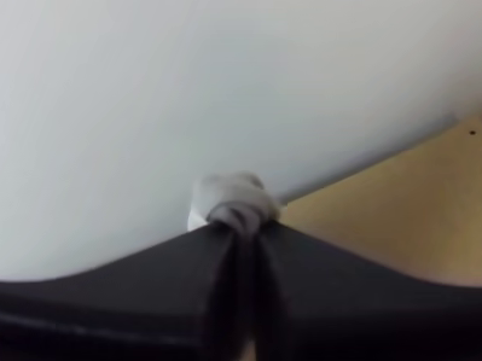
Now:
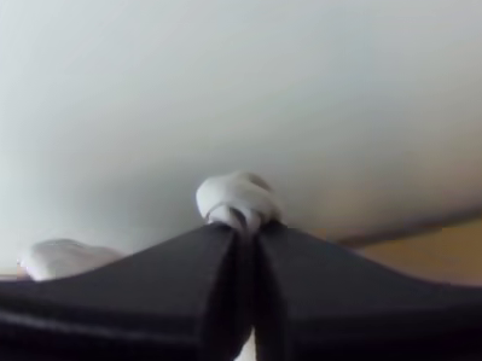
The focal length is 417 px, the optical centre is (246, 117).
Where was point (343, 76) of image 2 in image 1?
out of view
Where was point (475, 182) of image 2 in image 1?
[381, 107]
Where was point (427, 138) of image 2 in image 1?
[296, 51]
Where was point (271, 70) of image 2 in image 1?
out of view
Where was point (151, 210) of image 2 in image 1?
out of view
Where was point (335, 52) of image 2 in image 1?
out of view
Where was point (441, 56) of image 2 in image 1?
out of view
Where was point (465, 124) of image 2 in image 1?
[347, 25]
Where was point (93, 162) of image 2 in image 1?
out of view
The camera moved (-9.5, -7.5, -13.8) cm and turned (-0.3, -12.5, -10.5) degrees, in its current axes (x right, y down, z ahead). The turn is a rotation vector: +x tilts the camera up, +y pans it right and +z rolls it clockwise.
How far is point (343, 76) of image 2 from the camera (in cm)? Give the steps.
In image 1: out of view, so can't triangulate
Depth by eye ≈ 46.9 cm
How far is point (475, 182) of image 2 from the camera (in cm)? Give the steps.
In image 1: (381, 107)
Lens distortion: too large to triangulate
Depth by eye ≈ 54.9 cm
